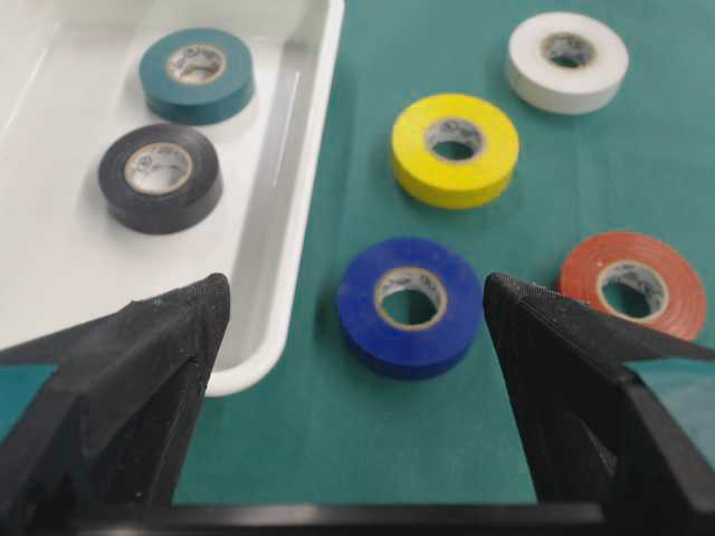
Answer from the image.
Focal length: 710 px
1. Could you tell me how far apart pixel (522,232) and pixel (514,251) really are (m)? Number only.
0.014
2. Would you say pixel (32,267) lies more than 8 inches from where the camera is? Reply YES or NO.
YES.
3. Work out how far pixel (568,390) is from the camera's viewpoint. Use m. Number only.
0.112
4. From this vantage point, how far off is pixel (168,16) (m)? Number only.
0.480
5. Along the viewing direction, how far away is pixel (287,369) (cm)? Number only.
36.0
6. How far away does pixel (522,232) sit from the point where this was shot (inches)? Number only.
15.9
